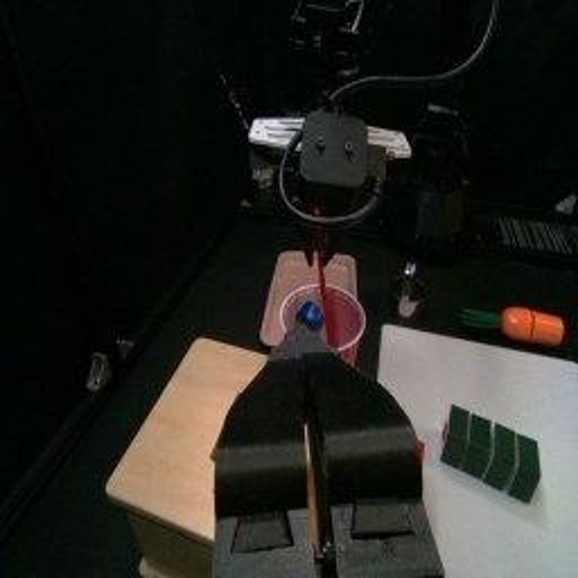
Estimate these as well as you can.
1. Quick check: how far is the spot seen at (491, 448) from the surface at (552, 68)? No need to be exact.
0.71 m or so.
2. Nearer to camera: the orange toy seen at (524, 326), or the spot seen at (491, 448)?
The spot seen at (491, 448) is the nearer one.
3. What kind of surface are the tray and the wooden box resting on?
They are resting on a black surface.
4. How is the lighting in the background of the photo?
The background is very dark, with little detail visible.
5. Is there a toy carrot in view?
Yes, there is an orange toy carrot with a green top on the right.
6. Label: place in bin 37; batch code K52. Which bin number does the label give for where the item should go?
Bin 37
